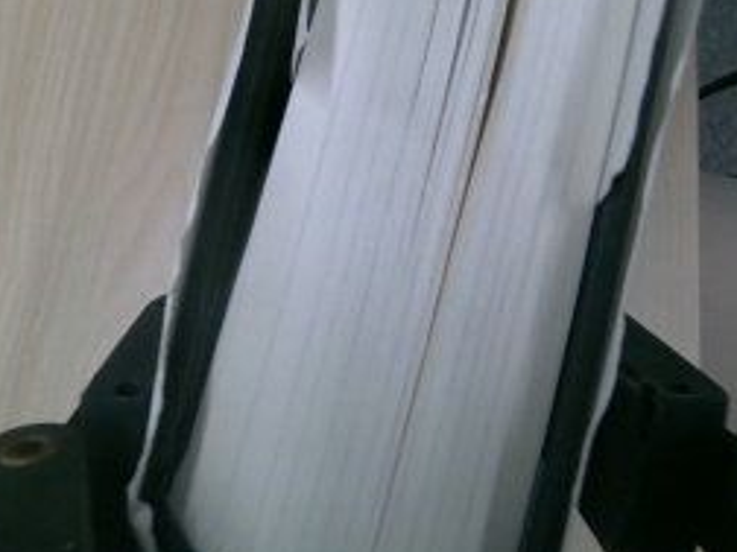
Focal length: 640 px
<question>Judging from the image, how far is the spot at (334, 462) from the spot at (135, 42), in millimetres? Number only.</question>
<answer>309</answer>
<question>Judging from the image, how far is the spot at (293, 533) from the spot at (723, 349), in millimetres? Number only.</question>
<answer>351</answer>
<question>Judging from the image, how far is the spot at (30, 56) from the spot at (51, 401), in millimetres? Number only.</question>
<answer>178</answer>
